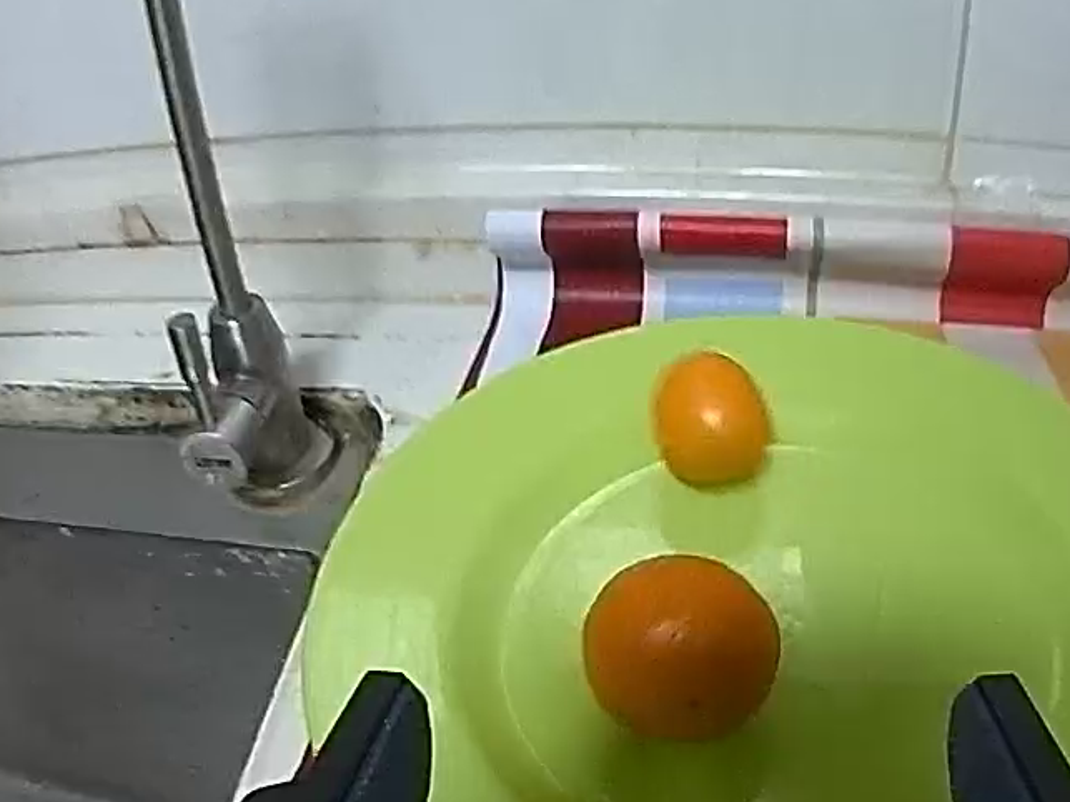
Query: How far away from the viewer does the small orange seen at 678,639 sit?
[1] 197 millimeters
[2] 341 millimeters
Result: 1
Query: distance from camera to the faucet seen at 262,436?
[1] 1342 millimeters
[2] 626 millimeters
[3] 292 millimeters
Result: 3
Query: Set the gripper width for the small orange seen at 678,639: how wide is it?
[1] 171 millimeters
[2] 83 millimeters
[3] 40 millimeters
Result: 3
Query: I want to know how far the small orange seen at 678,639 is from the faucet seen at 262,436.
[1] 245 millimeters
[2] 164 millimeters
[3] 367 millimeters
Result: 2
